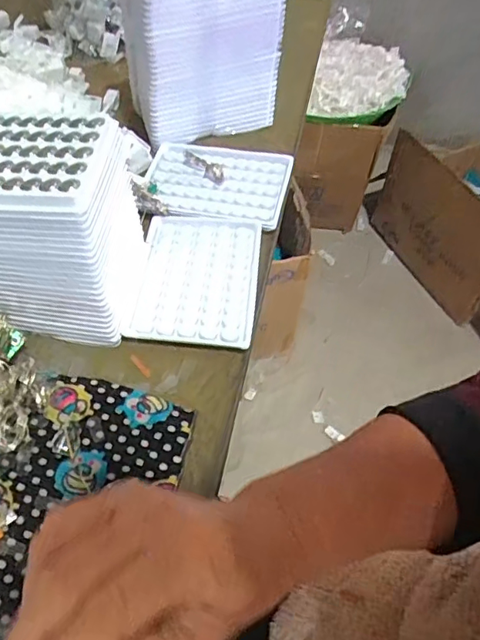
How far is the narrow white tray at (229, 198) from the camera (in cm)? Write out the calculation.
Edge pixels: (147, 171), (285, 197)
Physical span ≈ 12.9 cm
Apparent span = √((285 - 147)² + (197 - 171)²) = 140 px
Focal length ≈ 530 px
Distance from the camera = focal length × physical span / apparent span = 530 × 12.9 / 140 = 48.8 cm
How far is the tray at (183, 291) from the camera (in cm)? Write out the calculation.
Edge pixels: (142, 275), (256, 287)
Physical span ≈ 9.1 cm
Apparent span = √((256 - 142)² + (287 - 275)²) = 115 px
Distance from the camera = focal length × physical span / apparent span = 530 × 9.1 / 115 = 41.9 cm
